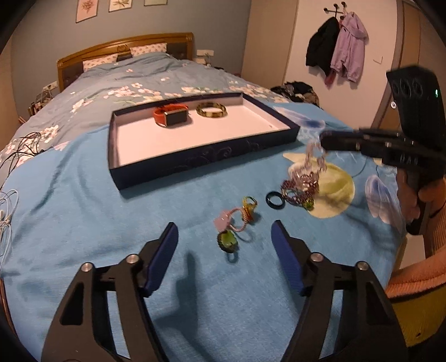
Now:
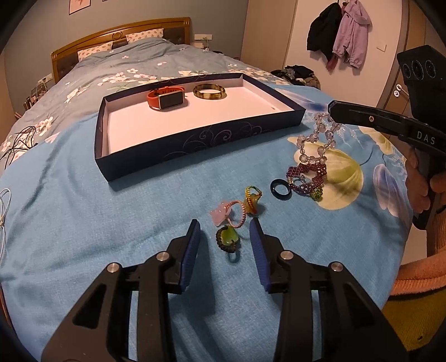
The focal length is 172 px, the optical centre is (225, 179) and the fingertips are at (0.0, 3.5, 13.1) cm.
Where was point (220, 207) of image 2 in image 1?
[222, 214]
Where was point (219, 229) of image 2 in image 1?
[220, 233]
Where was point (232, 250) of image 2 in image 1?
[231, 251]
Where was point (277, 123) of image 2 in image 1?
[274, 140]
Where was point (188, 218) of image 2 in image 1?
[191, 223]
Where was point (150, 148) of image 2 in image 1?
[158, 161]
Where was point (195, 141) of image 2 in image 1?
[198, 157]
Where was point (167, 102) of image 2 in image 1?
[172, 119]
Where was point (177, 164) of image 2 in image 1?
[182, 176]
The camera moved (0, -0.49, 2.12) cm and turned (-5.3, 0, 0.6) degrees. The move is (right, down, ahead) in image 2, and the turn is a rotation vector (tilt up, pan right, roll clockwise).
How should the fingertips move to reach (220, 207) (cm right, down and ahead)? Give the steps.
In image 1: (222, 214)
Lens distortion: small
With the camera's turn undone = (222, 214) rotated by (5.3, 0, -0.6) degrees = (222, 198)
Shift in y = 198 - 207 = -9 px, too small to triangulate
Depth by eye: about 14.3 cm
Right of the camera = (x - centre x) * depth / focal length = (220 - 225) * 14.3 / 172 = -0.4 cm
Down from the camera = (y - centre y) * depth / focal length = (207 - 179) * 14.3 / 172 = 2.3 cm
Offset = (right, down, depth) - fingertips = (-0.4, 2.3, 14.3) - (0.0, 3.5, 13.1) = (-0.4, -1.2, 1.2) cm
Would the fingertips close on that exact spot? no
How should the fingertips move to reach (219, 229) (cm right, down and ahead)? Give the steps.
In image 1: (220, 233)
Lens distortion: small
With the camera's turn undone = (220, 233) rotated by (5.3, 0, -0.6) degrees = (221, 216)
Shift in y = 216 - 229 = -13 px
Pixels from centre = 216 - 179 = 37 px
Depth = (focal length * move down - pixels from centre * move ahead) / shift = (172 * (-0.49) - 37 * 2.12) / (-13) = (-84.28 - 78.44) / (-13) = -162.72 / (-13) = 12.5 cm
Right of the camera = (x - centre x) * depth / focal length = (219 - 225) * 12.5 / 172 = -0.4 cm
Down from the camera = (y - centre y) * depth / focal length = (229 - 179) * 12.5 / 172 = 3.6 cm
Offset = (right, down, depth) - fingertips = (-0.4, 3.6, 12.5) - (0.0, 3.5, 13.1) = (-0.4, 0.1, -0.6) cm
Would the fingertips close on that exact spot? yes
